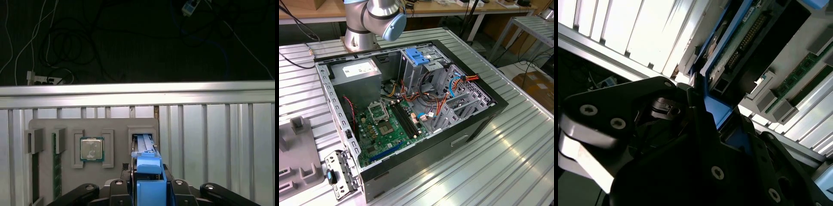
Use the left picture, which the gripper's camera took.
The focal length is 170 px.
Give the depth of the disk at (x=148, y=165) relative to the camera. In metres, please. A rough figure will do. about 0.13 m
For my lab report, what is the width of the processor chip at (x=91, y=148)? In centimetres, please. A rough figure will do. about 4 cm
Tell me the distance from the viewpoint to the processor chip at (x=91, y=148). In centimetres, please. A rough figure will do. about 26 cm
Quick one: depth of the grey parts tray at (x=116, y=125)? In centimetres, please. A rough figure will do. about 27 cm
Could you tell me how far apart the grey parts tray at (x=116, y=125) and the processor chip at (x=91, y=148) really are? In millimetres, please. about 52 mm
